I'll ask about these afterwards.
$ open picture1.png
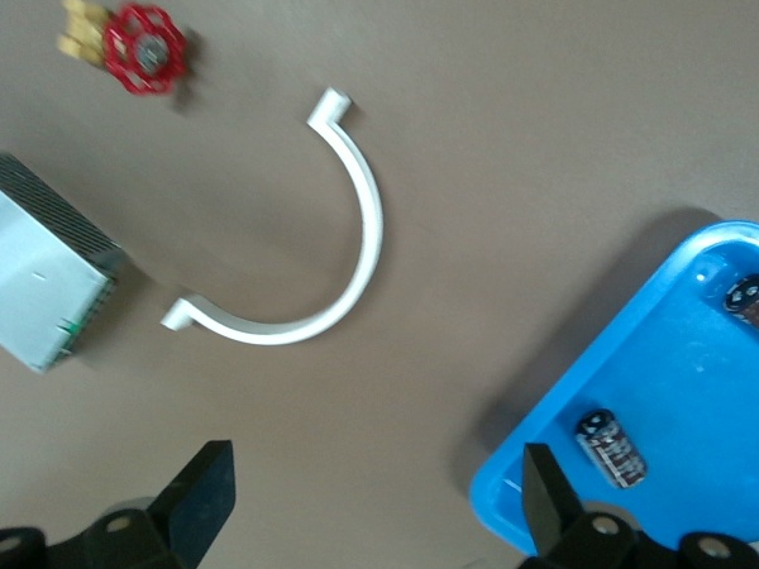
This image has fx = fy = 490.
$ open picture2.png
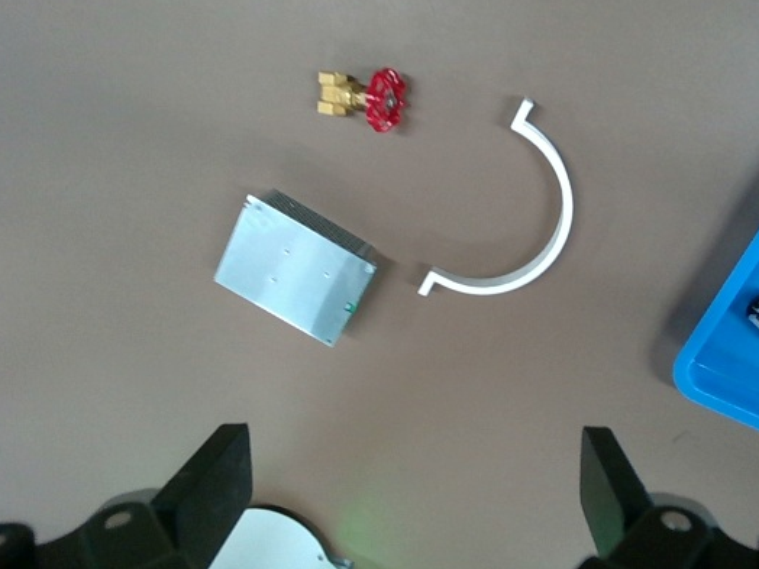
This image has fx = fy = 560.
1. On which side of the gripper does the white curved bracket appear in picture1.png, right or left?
left
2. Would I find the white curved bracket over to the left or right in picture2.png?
right
